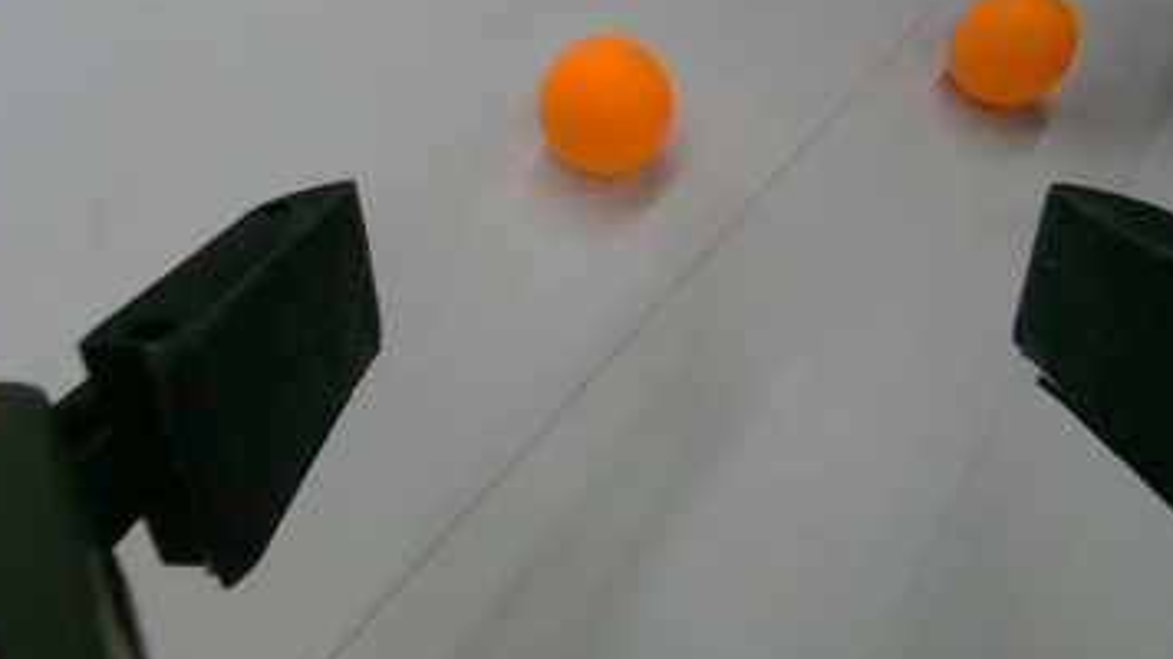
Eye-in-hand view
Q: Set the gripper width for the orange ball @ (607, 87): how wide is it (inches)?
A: 1.5 in or so.
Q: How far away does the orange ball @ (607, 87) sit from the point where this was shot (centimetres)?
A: I'd say 19.5 cm.
